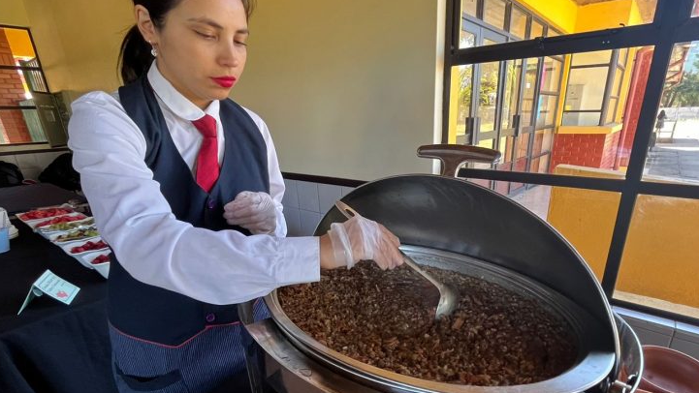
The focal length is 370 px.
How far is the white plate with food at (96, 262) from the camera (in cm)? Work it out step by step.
Opposite edges: (79, 259), (109, 259)
Actual size ~ 14.0 cm
Size in pixels = 109 - 79 = 30 px
Depth = focal length * actual size / size in pixels = 370 * 14.0 / 30 = 172.7 cm
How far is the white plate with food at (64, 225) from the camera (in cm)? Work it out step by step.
Opposite edges: (36, 228), (94, 221)
Actual size ~ 34.9 cm
Size in pixels = sqrt((94 - 36)**2 + (228 - 221)**2) = 58 px
Depth = focal length * actual size / size in pixels = 370 * 34.9 / 58 = 222.6 cm
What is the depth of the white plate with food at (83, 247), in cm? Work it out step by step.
Opposite edges: (64, 250), (106, 243)
Actual size ~ 21.5 cm
Size in pixels = sqrt((106 - 64)**2 + (250 - 243)**2) = 43 px
Depth = focal length * actual size / size in pixels = 370 * 21.5 / 43 = 185.0 cm
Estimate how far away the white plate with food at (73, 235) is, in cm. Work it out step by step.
Opposite edges: (52, 241), (98, 233)
Actual size ~ 25.8 cm
Size in pixels = sqrt((98 - 52)**2 + (241 - 233)**2) = 47 px
Depth = focal length * actual size / size in pixels = 370 * 25.8 / 47 = 203.1 cm
